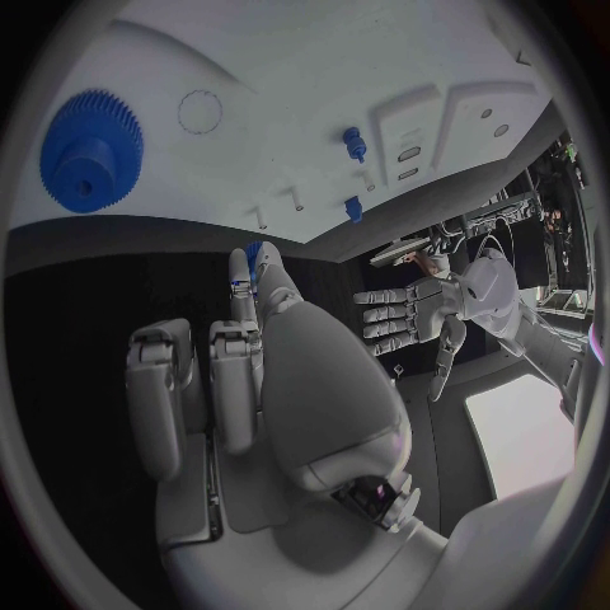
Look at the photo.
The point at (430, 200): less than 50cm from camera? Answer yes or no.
yes

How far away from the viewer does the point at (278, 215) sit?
19.3cm

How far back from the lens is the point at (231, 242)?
21.2cm

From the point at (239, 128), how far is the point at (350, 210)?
16.2cm

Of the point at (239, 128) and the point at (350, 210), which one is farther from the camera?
the point at (350, 210)

